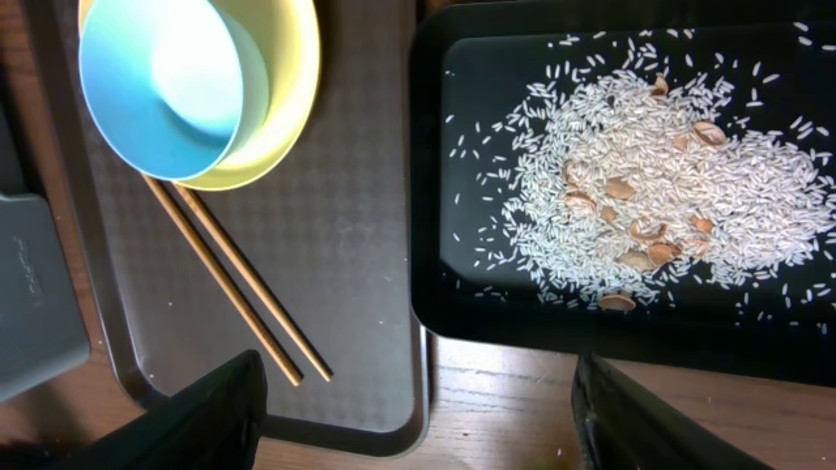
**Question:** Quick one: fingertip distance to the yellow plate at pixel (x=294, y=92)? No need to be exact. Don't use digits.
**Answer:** Twenty-four centimetres

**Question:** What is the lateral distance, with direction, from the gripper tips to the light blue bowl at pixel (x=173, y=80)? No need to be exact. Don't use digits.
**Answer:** Left seventeen centimetres

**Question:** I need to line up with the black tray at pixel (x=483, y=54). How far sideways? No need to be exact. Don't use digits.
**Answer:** Right four centimetres

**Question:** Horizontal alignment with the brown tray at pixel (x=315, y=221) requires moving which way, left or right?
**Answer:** Left

